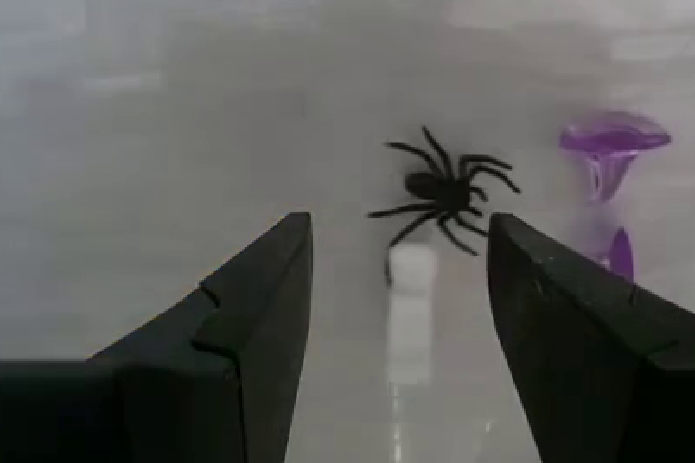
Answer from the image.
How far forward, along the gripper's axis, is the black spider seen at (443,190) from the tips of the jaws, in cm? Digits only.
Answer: 3.1
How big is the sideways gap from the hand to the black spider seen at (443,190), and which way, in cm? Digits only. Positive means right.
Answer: 1.0
